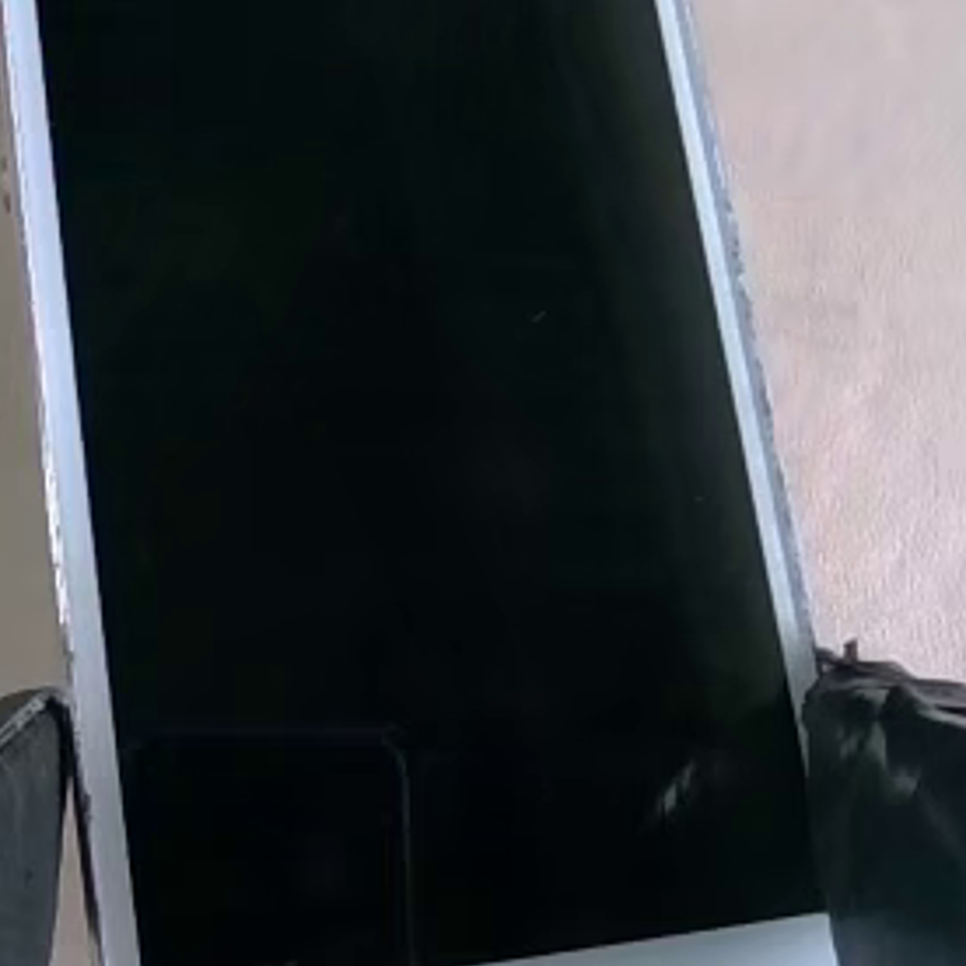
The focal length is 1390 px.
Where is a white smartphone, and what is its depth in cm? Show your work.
Location: (421, 547)
Endpoints: (53, 512), (764, 422)
Size in the image = √((764 − 53)² + (512 − 422)²) = 717 px
Real size ≈ 5.4 cm
Distance = focal length × real size ÷ size in the image = 1390 × 5.4 ÷ 717 = 10.5 cm
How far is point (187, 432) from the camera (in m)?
0.102
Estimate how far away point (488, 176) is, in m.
0.107
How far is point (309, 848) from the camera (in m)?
0.097
